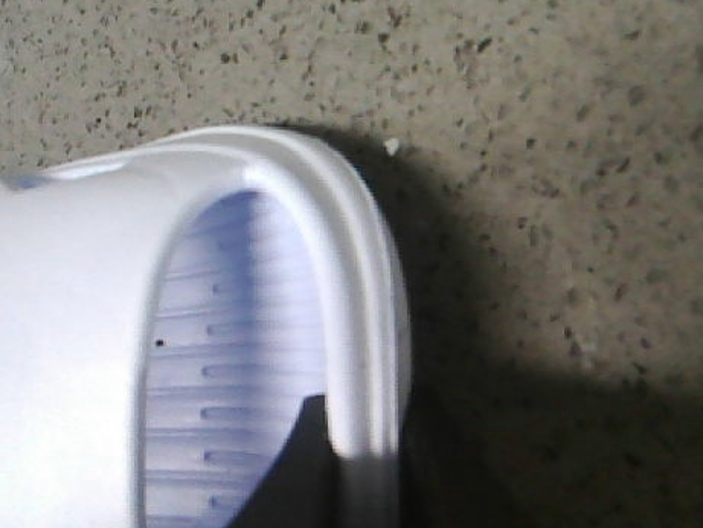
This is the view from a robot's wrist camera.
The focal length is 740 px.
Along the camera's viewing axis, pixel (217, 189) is 5 in out.
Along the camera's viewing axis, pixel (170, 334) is 6 in out.
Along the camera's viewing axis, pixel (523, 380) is 5 in out.
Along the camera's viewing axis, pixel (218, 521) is 6 in out.
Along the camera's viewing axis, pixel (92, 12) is 8 in out.
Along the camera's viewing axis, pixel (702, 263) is 4 in out.
